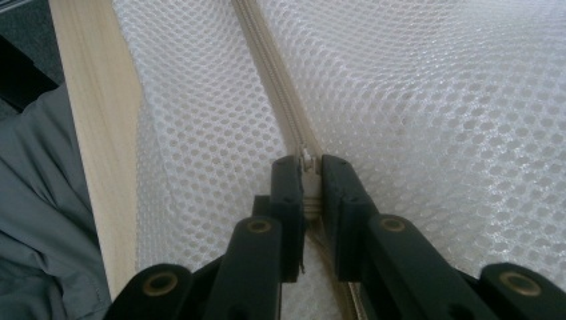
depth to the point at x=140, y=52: 5.6 in
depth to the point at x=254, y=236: 2.5 in
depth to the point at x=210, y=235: 4.1 in
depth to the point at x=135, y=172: 5.6 in
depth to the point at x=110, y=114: 5.8 in
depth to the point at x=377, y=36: 5.5 in
